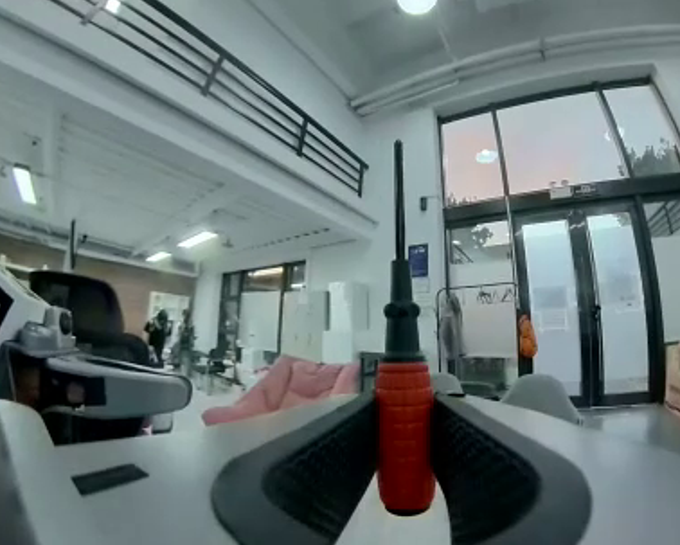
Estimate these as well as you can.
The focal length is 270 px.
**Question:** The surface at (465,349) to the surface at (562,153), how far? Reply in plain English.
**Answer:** In the real scene, the surface at (465,349) and the surface at (562,153) are separated by 9.8 feet, point to point.

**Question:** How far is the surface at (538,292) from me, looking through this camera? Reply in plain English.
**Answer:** Along the camera's viewing axis, the surface at (538,292) is 8.8 feet out.

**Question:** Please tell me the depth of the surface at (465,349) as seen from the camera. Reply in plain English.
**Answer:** The surface at (465,349) sits 10.1 feet from the camera.

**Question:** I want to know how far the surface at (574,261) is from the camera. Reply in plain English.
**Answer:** The distance between the lens and the surface at (574,261) is 8.0 feet.

